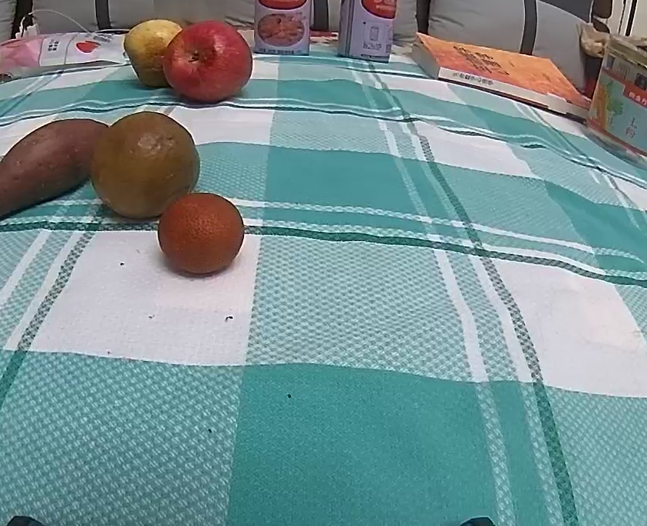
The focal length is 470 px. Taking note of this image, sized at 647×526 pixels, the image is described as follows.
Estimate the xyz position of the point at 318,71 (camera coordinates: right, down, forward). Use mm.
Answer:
(1, -200, 463)

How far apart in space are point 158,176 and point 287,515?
14.4cm

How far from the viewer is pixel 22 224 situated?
0.197 meters

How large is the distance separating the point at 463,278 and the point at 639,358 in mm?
89

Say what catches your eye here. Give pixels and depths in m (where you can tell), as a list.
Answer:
- printed box (630, 104)
- orange book (503, 70): 0.532 m

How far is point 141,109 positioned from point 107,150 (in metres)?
0.166

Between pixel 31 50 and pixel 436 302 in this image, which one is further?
pixel 31 50

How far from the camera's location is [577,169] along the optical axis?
347mm

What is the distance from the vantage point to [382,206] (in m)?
0.235

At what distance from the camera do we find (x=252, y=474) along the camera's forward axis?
0.363ft

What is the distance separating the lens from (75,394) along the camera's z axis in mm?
123

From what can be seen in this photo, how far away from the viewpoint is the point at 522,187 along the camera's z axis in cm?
28.7

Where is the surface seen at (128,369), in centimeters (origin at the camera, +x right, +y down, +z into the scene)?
(-6.0, 3.1, 13.3)

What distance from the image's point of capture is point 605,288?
211mm

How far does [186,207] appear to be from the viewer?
6.60 inches

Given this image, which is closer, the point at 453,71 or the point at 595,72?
the point at 453,71

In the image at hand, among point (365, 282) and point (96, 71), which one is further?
point (96, 71)

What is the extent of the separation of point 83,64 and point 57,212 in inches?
14.53
